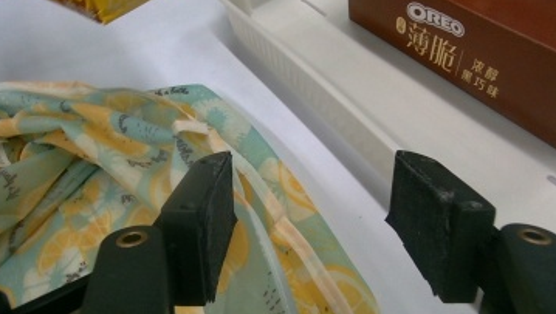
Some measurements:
**From where this photo was taken, how far away is point (16, 144) (centimetres)?**
approximately 21.5 cm

**Find the depth of point (95, 169). Answer in centimetres.**
approximately 23.5 cm

**Find the depth of point (383, 115). Answer in centimetres.**
approximately 21.5 cm

**the camera and point (265, 155) more than 13 cm apart? (Y/N)**
Y

**What is the Euclidean distance between point (50, 109) and point (95, 169) (centimetres)?**
approximately 6.2 cm

**Using depth, how far is point (397, 251) from point (327, 115) (centimetres)?**
approximately 9.1 cm

**I'm wondering how far point (383, 115) is from point (16, 144). Answer in centimetres.**
approximately 23.0 cm

